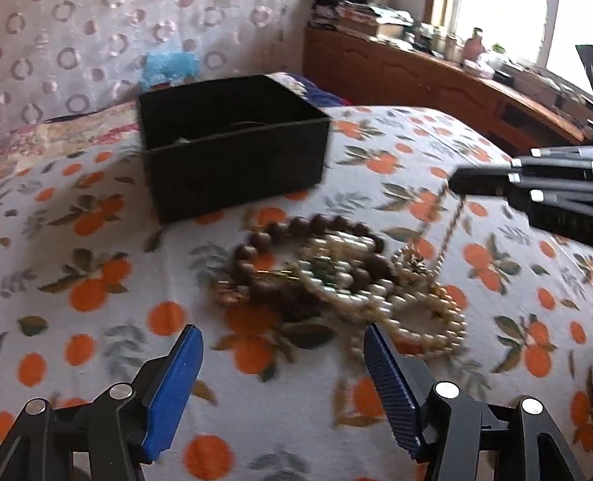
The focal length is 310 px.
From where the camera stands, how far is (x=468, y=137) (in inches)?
14.45

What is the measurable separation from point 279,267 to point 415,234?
10.0 centimetres

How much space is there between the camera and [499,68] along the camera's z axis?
1.173 meters

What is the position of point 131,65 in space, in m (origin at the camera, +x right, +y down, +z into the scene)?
(-1.000, -1.094, 1.519)

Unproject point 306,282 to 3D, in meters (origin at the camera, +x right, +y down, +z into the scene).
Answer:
(0.005, 0.020, 0.150)

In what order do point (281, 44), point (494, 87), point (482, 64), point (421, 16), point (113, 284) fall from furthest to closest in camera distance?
point (281, 44) → point (421, 16) → point (482, 64) → point (494, 87) → point (113, 284)

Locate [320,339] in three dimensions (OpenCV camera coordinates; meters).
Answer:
(0.012, 0.049, 0.148)

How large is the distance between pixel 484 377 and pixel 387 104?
5.459ft

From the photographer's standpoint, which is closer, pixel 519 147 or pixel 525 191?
pixel 525 191

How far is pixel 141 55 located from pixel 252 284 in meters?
2.017

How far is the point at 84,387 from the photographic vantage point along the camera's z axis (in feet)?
0.368

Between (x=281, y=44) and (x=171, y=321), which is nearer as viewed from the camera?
(x=171, y=321)

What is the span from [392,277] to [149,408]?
0.140 meters

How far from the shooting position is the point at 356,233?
19.1cm

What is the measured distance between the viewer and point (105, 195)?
215 mm

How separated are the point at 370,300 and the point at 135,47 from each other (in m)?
2.049

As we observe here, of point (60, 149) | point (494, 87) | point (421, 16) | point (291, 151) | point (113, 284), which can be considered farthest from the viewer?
point (421, 16)

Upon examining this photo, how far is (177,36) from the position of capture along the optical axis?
1553 millimetres

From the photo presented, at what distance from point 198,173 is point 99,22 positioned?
193.5 centimetres

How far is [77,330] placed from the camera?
0.133m

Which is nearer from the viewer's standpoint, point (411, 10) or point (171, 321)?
point (171, 321)

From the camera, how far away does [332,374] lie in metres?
0.135

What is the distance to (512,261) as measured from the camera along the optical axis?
20.0cm
